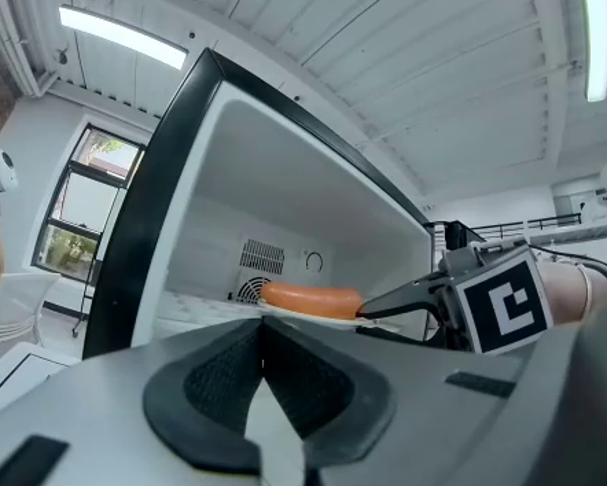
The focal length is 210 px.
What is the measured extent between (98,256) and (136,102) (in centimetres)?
224.0

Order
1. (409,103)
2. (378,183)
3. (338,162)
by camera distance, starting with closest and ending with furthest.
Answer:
(338,162), (378,183), (409,103)

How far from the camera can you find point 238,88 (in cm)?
11.1

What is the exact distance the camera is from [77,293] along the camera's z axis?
1.72m

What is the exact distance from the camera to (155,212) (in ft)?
0.26

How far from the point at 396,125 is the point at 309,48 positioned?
1296 millimetres

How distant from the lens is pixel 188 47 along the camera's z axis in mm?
1204

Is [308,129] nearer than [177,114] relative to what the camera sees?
No

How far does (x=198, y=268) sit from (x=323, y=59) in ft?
6.55

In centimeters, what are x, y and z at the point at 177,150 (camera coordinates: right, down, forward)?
(-6.3, -4.8, 8.7)

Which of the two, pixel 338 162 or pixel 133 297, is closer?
pixel 133 297

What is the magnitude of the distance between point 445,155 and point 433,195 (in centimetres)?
90.7

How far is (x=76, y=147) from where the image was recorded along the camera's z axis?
160.8 cm

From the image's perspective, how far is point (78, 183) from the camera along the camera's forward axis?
173.7cm

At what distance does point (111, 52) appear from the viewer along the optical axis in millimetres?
1035

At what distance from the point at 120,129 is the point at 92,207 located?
1235mm

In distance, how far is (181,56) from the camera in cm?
102.4

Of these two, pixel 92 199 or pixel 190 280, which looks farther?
pixel 92 199

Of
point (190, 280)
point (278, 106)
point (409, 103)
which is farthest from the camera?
point (409, 103)

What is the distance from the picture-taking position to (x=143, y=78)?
148.3 centimetres

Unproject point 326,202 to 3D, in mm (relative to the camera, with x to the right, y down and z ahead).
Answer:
(29, -50, 258)

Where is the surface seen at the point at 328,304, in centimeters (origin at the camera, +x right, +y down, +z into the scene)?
(3.2, 7.5, 25.9)

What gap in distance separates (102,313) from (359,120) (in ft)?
8.14
